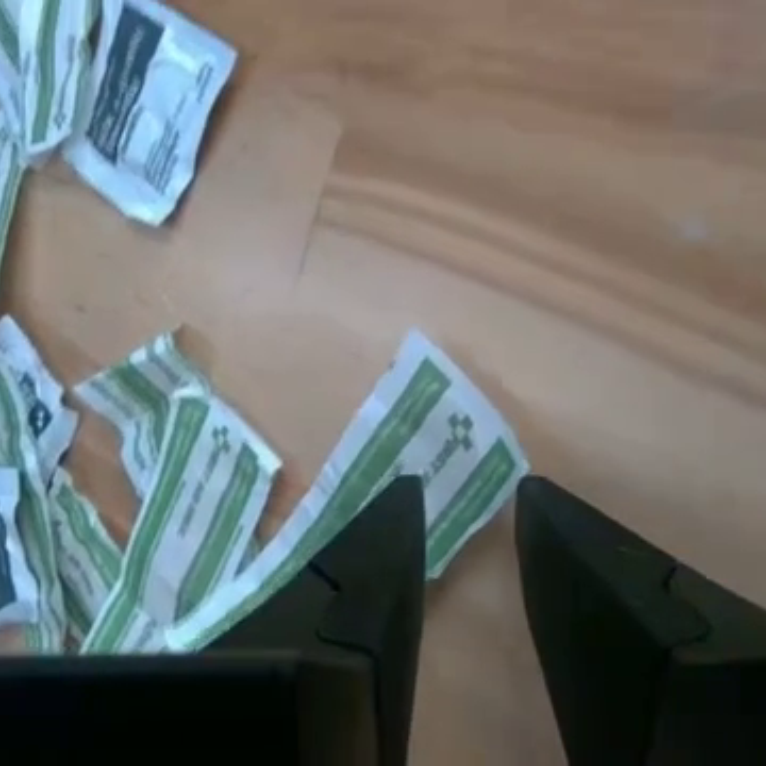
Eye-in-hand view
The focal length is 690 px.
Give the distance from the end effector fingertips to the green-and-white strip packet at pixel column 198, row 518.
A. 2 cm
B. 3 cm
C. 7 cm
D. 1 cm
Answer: C
